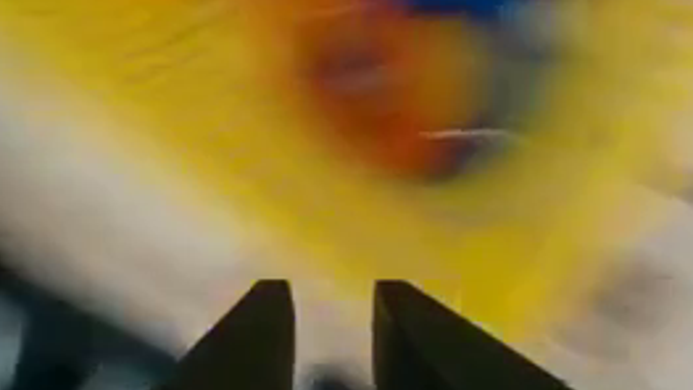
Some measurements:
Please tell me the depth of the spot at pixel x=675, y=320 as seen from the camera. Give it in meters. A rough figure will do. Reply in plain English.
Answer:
Seen from the camera, the spot at pixel x=675, y=320 lies at a depth of 0.21 meters.
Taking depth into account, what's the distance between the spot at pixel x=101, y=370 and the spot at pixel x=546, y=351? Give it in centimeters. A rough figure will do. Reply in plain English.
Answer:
The distance from the spot at pixel x=101, y=370 to the spot at pixel x=546, y=351 is 13 centimeters.
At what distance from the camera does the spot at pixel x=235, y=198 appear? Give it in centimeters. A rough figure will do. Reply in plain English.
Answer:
The spot at pixel x=235, y=198 has a depth from the camera of 23 centimeters.
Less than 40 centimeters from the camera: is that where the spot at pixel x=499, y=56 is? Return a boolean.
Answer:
True
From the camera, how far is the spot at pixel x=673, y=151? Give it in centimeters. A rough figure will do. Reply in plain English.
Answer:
In this image, the depth of the spot at pixel x=673, y=151 is roughly 20 centimeters.
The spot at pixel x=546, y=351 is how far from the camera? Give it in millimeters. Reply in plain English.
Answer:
The spot at pixel x=546, y=351 is at a depth of 221 millimeters.
